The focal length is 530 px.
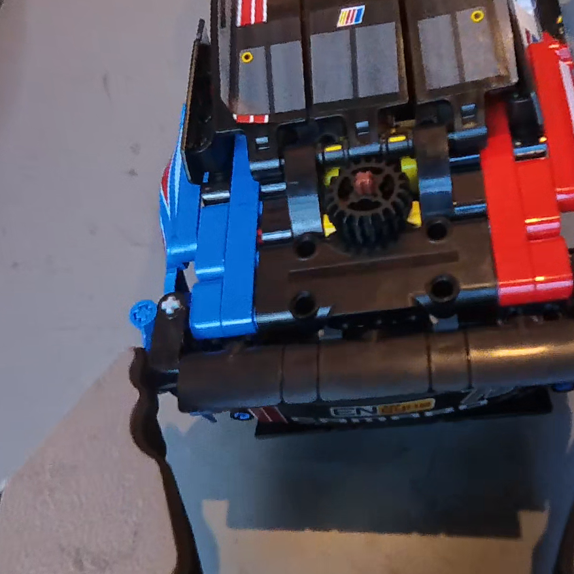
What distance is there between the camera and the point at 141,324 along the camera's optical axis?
0.14 metres

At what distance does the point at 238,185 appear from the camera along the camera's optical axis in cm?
14.6

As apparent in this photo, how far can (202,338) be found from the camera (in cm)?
13.1

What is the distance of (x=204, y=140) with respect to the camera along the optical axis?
0.15 metres

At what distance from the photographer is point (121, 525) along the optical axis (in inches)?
3.08

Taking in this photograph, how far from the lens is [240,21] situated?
0.519 ft

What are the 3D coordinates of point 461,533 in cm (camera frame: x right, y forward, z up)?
(5.3, 14.1, -7.4)

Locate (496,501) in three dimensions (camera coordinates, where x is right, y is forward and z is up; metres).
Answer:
(0.065, 0.145, -0.066)

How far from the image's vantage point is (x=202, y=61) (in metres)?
0.17

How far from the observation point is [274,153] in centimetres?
13.9

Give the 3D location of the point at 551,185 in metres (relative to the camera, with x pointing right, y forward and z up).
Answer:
(0.062, 0.119, 0.023)

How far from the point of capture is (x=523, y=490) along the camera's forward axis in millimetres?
146
